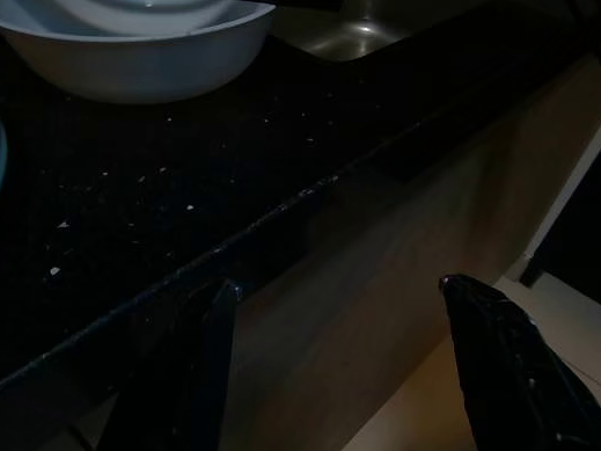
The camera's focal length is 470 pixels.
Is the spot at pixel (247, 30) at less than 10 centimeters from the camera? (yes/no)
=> no
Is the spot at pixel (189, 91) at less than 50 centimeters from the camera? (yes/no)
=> yes
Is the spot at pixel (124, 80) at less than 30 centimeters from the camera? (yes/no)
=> yes
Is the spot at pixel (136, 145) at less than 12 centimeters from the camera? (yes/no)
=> no
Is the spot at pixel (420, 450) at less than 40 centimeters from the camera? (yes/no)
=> no
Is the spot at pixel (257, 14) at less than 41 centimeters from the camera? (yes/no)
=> yes
